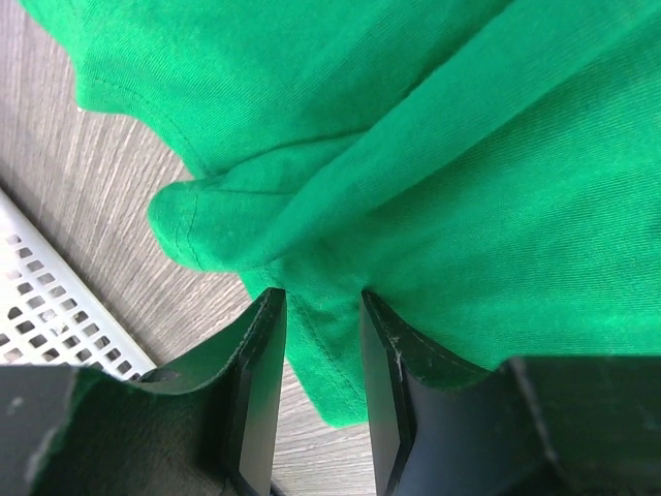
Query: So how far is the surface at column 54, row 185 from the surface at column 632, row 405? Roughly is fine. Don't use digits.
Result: two hundred eighty-two millimetres
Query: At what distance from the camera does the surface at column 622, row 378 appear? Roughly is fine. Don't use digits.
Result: thirty-four millimetres
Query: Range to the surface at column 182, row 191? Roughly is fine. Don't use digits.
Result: one hundred fifty-five millimetres
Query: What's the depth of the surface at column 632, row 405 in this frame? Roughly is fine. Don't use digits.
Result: thirty-three millimetres
